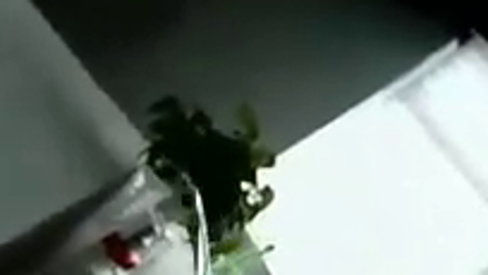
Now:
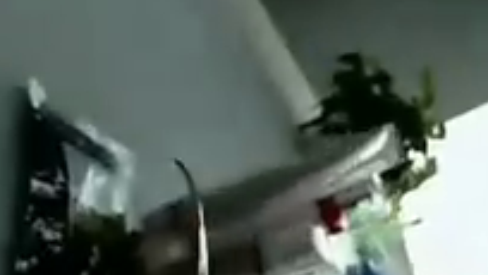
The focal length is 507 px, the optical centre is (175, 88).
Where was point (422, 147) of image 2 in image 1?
[251, 177]
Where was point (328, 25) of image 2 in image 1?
[154, 77]
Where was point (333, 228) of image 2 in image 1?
[125, 264]
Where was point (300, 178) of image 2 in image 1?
[80, 221]
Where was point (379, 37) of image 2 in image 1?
[205, 82]
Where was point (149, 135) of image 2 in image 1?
out of view
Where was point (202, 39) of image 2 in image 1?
[10, 108]
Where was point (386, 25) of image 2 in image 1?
[214, 67]
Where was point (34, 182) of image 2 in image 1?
out of view
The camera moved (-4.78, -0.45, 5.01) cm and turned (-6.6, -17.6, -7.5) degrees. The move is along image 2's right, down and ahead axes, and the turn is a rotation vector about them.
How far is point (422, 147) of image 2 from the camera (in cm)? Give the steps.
In image 1: (251, 177)
Lens distortion: too large to triangulate
Depth by eye ≈ 103.1 cm
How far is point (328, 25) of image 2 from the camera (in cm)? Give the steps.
In image 1: (154, 77)
Lens distortion: too large to triangulate
Depth by eye ≈ 303.1 cm
